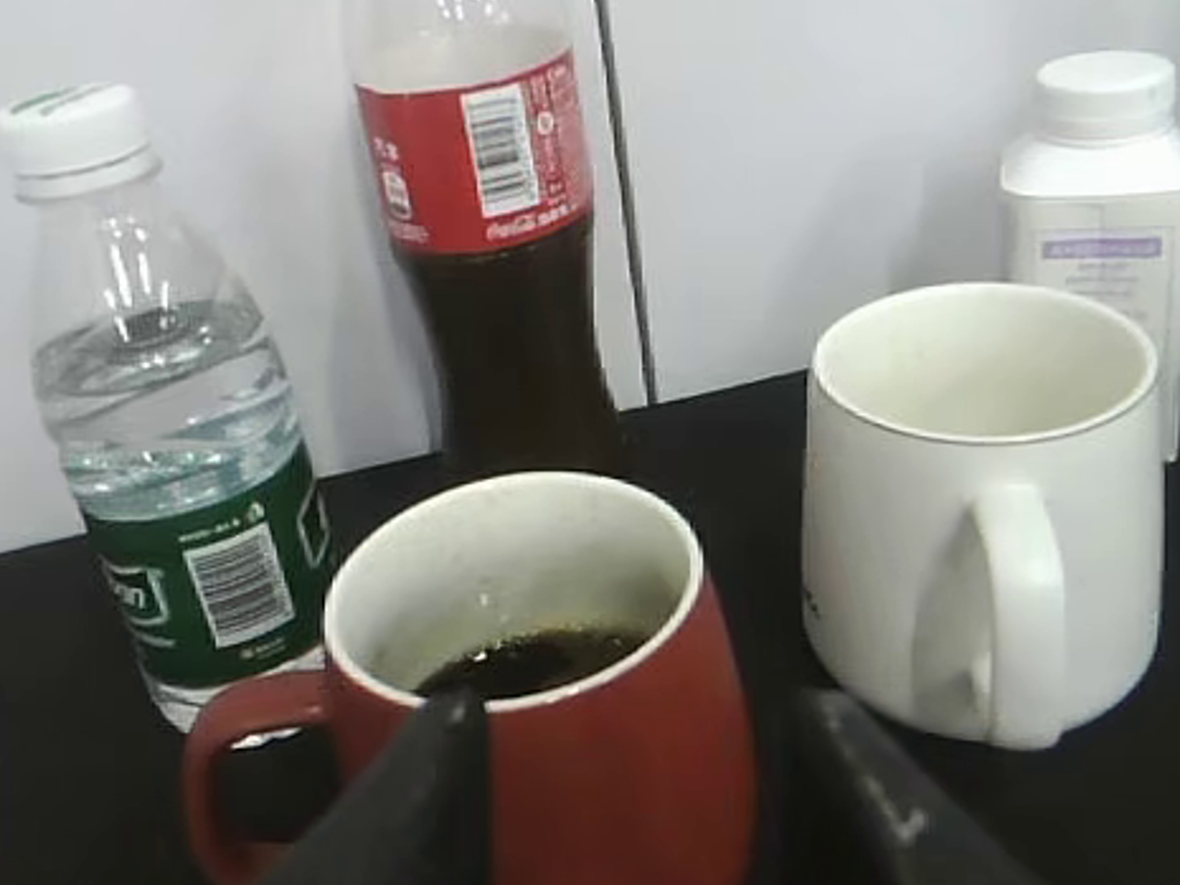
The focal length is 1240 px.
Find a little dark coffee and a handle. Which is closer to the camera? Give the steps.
Little dark coffee: at (541, 660), depth ≈ 29.3 cm
Handle: at (1021, 680), depth ≈ 25.5 cm
Comparison: 25.5 < 29.3
Closer: handle
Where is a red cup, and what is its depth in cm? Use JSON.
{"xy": [628, 762], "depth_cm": 23.0}
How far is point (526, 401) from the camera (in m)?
0.373
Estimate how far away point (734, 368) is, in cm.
48.7
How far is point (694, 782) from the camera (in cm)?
24.2
